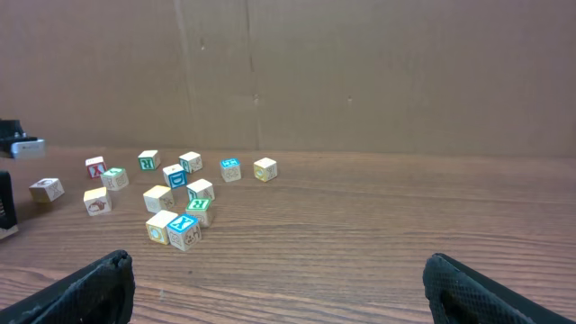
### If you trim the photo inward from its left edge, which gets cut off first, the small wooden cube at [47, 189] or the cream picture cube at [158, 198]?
the small wooden cube

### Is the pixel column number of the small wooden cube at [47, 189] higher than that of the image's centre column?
no

